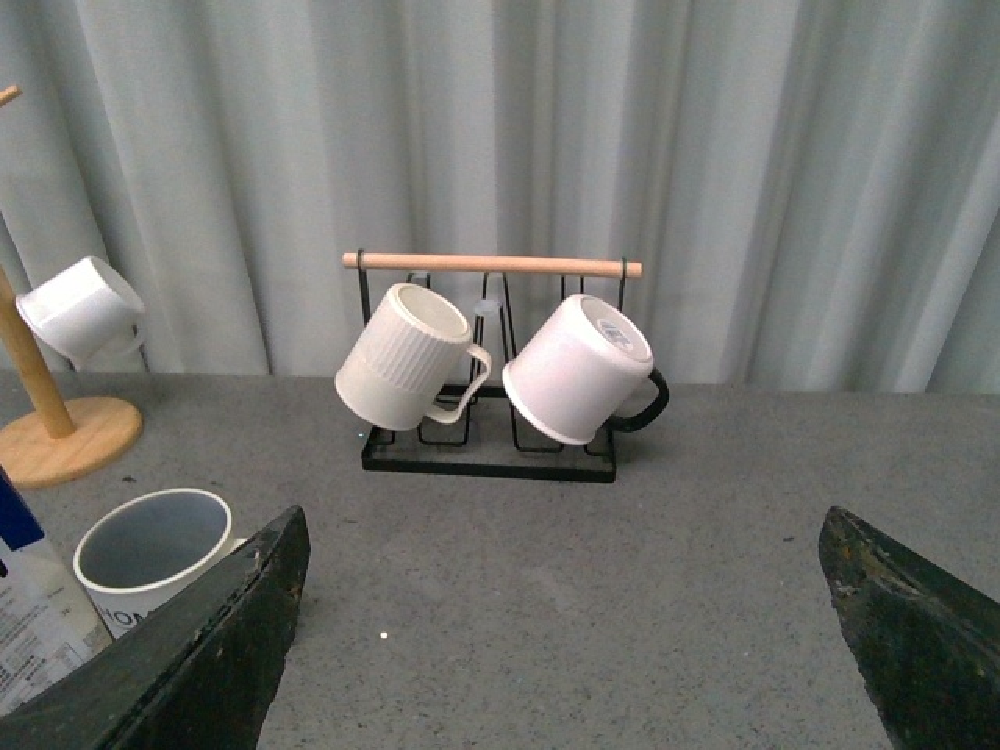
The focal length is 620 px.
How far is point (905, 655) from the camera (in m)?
0.08
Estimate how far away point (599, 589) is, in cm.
44.0
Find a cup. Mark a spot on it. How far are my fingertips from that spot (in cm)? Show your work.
Where the fingertips would meet: pixel (550, 522), depth ≈ 10.0 cm
Cup: pixel (414, 339), depth ≈ 46.6 cm
Forward = object depth - fingertip depth = 46.6 - 10.0 = 36.6 cm
Right of the fingertips ≈ -7.2 cm
Down from the fingertips ≈ -5.4 cm
Total distance = √(forward² + right² + down²) = √(36.6² + (-7.2)² + (-5.4)²) = 37.7 cm
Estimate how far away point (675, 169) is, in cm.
62.4
